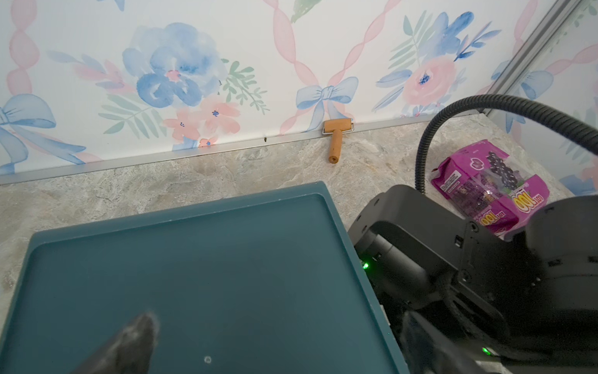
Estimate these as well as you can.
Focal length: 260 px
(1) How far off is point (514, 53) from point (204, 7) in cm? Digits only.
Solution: 73.3
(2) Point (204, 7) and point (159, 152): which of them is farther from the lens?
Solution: point (159, 152)
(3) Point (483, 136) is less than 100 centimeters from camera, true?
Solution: yes
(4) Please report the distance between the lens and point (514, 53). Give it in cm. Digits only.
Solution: 66.2
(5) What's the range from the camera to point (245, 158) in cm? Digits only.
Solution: 50.7
